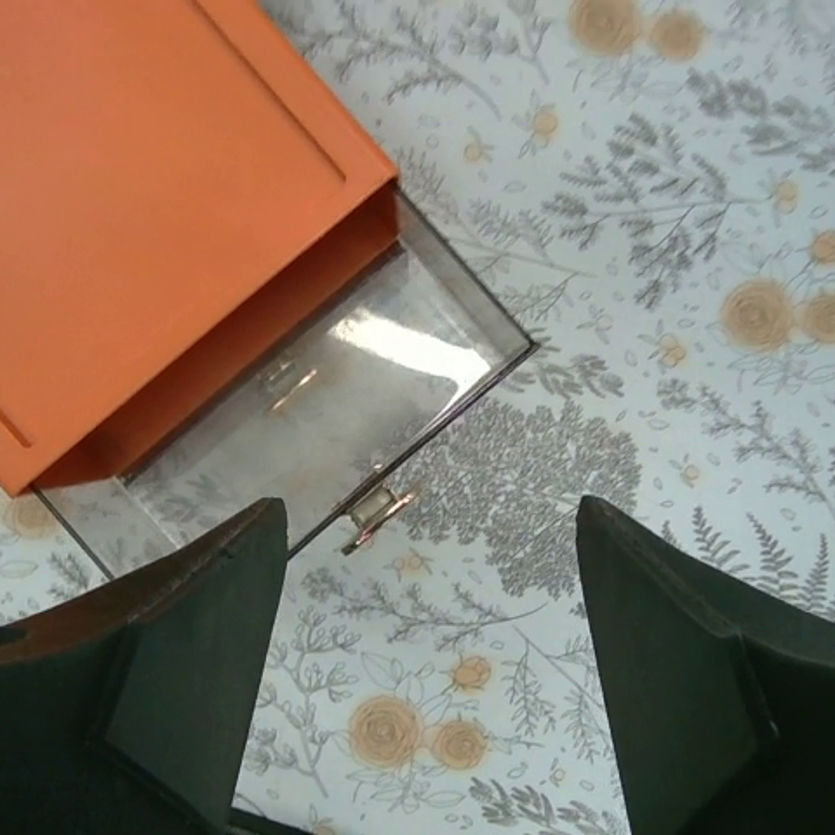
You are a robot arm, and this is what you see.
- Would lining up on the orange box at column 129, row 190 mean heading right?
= No.
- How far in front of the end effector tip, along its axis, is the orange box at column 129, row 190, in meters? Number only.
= 0.117
